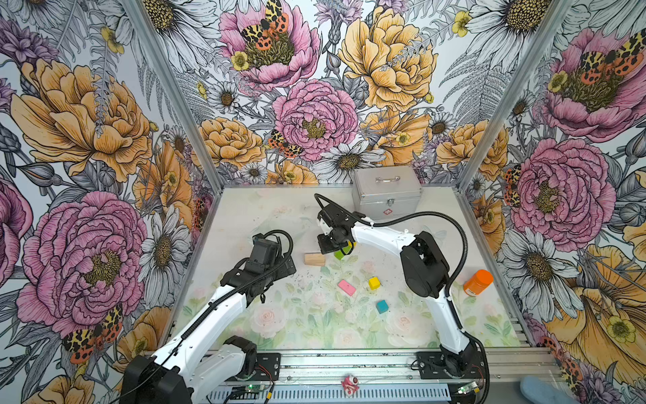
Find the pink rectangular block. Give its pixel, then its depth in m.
(350, 290), 0.905 m
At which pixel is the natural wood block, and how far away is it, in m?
(309, 259), 0.949 m
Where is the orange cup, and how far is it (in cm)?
(477, 283), 83.1 cm
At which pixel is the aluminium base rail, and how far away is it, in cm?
(548, 362), 78.0 cm
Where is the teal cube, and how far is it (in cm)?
(381, 306), 87.6 cm
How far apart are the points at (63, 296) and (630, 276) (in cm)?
124.5
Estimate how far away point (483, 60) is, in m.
0.854
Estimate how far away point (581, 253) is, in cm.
68.7
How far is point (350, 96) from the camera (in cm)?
94.6
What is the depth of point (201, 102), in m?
0.956
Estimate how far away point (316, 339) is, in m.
0.812
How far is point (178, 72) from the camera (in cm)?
87.2
